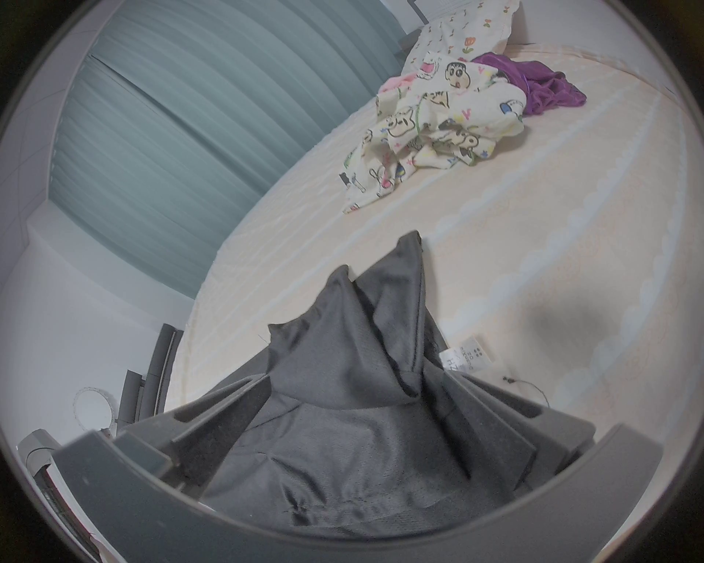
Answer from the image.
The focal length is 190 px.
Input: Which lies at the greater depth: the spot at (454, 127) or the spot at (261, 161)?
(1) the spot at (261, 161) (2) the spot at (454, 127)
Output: (1) the spot at (261, 161)
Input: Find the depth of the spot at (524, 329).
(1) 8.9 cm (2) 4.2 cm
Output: (1) 8.9 cm
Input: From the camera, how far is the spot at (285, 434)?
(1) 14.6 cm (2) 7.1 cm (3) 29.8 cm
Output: (1) 14.6 cm
